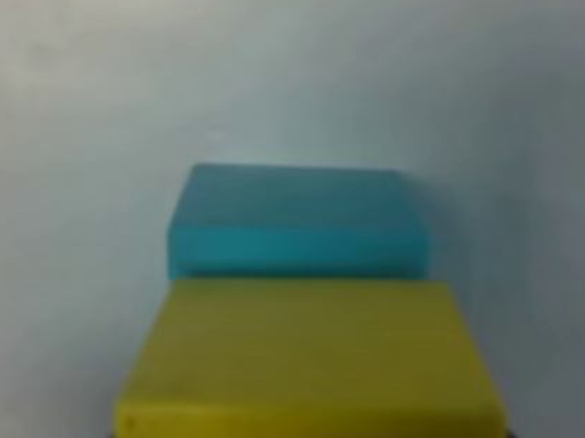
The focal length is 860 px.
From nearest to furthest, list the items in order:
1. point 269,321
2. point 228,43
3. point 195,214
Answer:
point 269,321, point 195,214, point 228,43

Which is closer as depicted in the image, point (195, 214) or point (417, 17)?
point (195, 214)

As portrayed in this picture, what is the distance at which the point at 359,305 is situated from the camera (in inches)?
4.93

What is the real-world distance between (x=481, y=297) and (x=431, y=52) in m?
0.05

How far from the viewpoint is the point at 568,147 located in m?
0.17

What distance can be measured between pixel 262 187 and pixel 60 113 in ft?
0.14

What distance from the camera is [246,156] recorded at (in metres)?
0.17

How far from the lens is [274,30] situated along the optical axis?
0.16 meters

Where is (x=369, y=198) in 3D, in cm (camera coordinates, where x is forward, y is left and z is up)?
(15.4, -1.4, 0.4)

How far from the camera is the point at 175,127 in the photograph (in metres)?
0.17

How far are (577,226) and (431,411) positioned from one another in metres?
0.09

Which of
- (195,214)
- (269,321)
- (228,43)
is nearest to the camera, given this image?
(269,321)

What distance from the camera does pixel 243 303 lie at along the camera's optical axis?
12.6 cm

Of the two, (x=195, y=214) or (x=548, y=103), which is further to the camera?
(x=548, y=103)

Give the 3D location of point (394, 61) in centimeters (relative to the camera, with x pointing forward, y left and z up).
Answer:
(16.5, -1.9, 3.0)

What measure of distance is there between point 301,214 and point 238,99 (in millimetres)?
32

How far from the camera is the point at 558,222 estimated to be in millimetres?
175

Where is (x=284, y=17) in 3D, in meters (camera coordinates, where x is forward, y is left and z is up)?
(0.161, 0.001, 0.037)

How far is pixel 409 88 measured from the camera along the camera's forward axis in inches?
6.54

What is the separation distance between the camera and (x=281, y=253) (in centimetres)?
13.8

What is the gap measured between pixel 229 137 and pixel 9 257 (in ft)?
0.17

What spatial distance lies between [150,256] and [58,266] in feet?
0.06

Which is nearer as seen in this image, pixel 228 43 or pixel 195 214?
pixel 195 214
